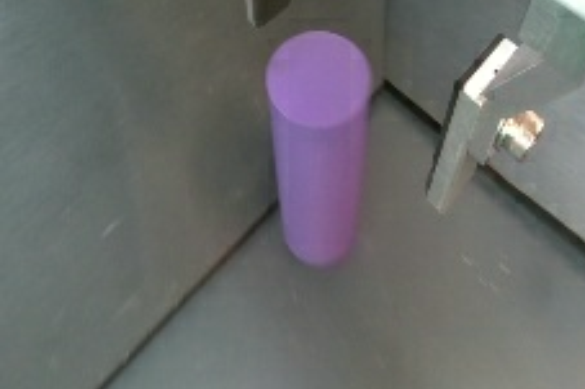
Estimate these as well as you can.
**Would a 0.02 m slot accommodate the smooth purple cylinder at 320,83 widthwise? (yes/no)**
No.

